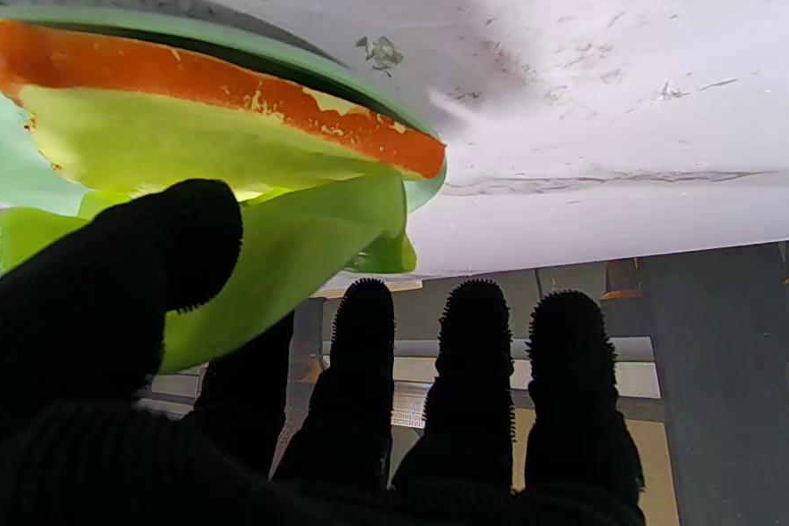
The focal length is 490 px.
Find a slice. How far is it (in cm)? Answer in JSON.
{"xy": [156, 115], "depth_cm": 11.3}
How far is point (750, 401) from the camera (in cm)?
31.5
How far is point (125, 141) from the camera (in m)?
0.130
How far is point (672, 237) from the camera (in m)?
0.306
